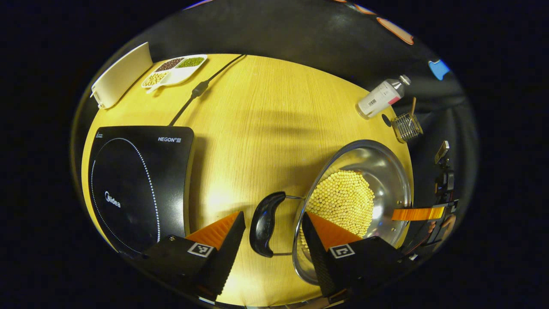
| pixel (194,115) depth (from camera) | 19.4 centimetres. |
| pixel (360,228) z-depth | 18.5 centimetres. |
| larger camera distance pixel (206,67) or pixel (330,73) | Pixel (330,73). |
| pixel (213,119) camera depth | 20.0 centimetres. |
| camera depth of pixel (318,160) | 21.9 centimetres. |
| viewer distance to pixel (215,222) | 11.3 centimetres. |
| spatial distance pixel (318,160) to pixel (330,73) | 32.9 centimetres. |
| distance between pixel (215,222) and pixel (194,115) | 19.0 centimetres. |
